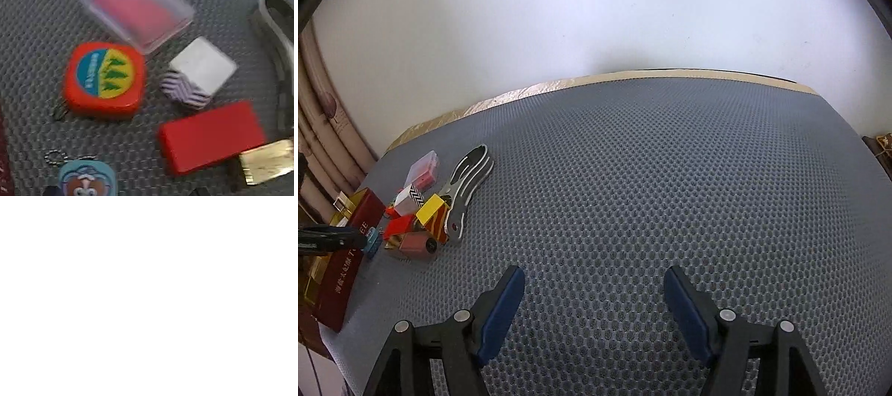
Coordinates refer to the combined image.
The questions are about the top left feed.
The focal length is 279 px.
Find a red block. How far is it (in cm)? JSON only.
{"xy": [210, 143], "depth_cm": 15.1}
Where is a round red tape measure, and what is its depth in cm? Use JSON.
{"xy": [106, 82], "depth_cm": 15.7}
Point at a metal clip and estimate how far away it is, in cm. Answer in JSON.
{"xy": [284, 41], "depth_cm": 18.0}
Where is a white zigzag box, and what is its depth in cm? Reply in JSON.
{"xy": [201, 73], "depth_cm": 15.1}
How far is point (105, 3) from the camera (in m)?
0.180
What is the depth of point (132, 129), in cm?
16.6
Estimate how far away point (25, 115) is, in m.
0.163
